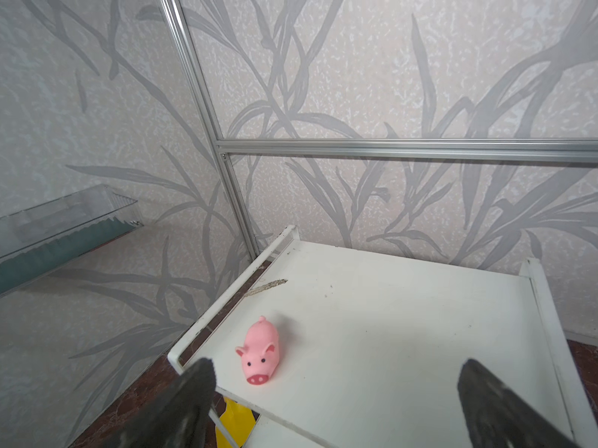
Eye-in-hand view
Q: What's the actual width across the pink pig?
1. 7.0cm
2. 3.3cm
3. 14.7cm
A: 2
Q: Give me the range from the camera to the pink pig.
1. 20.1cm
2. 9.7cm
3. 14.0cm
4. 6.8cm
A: 1
